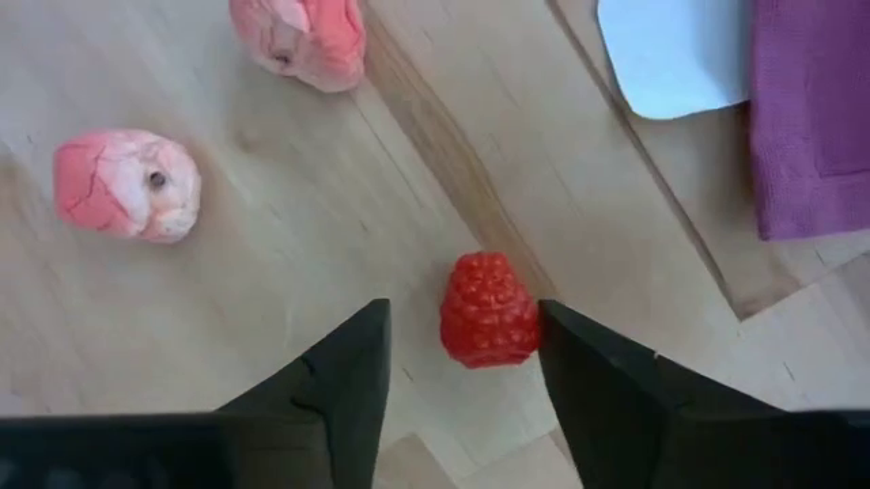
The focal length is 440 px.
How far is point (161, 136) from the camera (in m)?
0.111
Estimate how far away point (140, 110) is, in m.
0.110
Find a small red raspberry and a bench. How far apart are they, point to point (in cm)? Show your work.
Small red raspberry: at (485, 311), depth ≈ 9.6 cm
Bench: at (272, 272), depth ≈ 11.5 cm
Difference across the image ≈ 5.4 cm
Depth difference = 11.5 - 9.6 = 1.9 cm
Total distance = sqrt(difference across the image^2 + depth difference^2) = sqrt(5.4^2 + 1.9^2) = 5.7 cm
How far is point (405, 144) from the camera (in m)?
0.107
